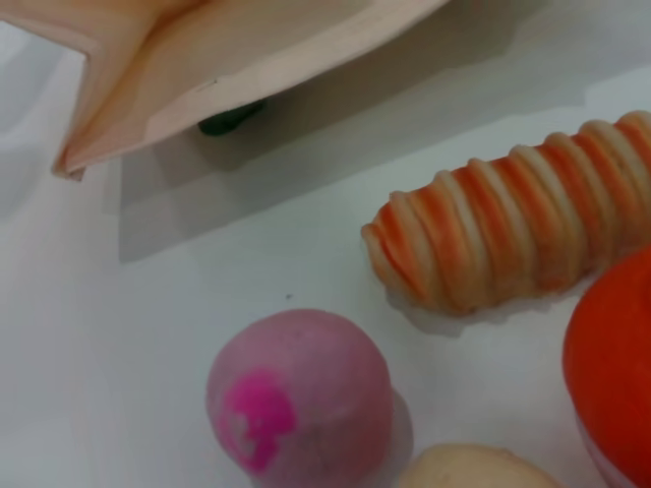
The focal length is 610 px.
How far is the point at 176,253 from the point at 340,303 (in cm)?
9.5

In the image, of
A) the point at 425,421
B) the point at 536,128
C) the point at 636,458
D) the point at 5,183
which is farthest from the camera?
the point at 5,183

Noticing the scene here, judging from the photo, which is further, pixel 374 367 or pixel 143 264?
pixel 143 264

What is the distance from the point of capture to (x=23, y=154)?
401mm

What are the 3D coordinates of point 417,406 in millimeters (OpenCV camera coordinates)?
(31, 58, 224)

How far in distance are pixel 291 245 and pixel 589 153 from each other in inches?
5.27

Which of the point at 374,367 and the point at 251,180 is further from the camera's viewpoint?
the point at 251,180

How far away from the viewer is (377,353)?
20.5 cm

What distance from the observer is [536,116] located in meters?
0.303

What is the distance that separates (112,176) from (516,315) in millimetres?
244

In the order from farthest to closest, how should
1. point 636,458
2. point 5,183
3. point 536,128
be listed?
point 5,183, point 536,128, point 636,458

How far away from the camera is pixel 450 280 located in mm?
224

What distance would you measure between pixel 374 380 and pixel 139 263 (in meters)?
0.162

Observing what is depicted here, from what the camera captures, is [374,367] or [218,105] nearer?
[374,367]

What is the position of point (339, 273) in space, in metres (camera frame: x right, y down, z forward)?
(0.003, 0.013, 0.272)

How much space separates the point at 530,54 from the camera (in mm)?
333

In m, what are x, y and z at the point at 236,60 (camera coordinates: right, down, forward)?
(-0.052, -0.099, 0.333)

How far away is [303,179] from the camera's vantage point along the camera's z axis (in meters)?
0.317

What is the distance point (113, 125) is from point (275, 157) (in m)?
0.085

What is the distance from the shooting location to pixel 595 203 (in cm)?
21.8

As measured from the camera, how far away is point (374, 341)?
0.806 ft

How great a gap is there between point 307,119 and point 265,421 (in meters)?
0.208

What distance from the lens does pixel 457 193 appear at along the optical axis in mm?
232
